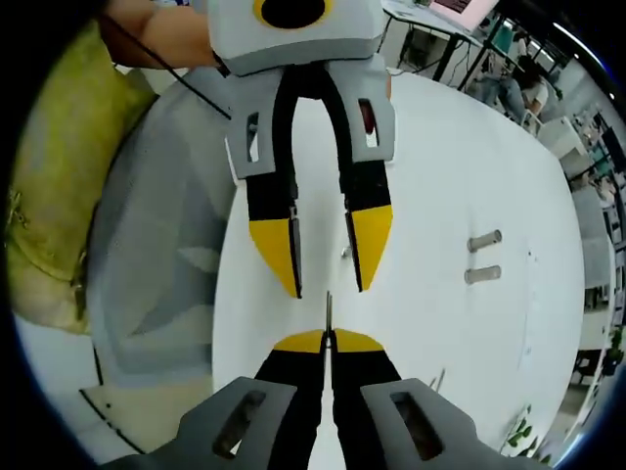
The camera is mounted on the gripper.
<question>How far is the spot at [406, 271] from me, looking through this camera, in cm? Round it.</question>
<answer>26 centimeters</answer>
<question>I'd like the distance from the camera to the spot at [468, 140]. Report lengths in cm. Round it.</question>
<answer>34 centimeters</answer>
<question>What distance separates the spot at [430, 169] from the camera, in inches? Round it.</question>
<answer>12 inches</answer>
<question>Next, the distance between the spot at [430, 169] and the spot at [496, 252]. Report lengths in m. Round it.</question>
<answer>0.19 meters</answer>
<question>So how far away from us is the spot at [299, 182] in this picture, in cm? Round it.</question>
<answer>29 centimeters</answer>
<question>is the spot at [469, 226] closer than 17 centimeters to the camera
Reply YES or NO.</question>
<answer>NO</answer>
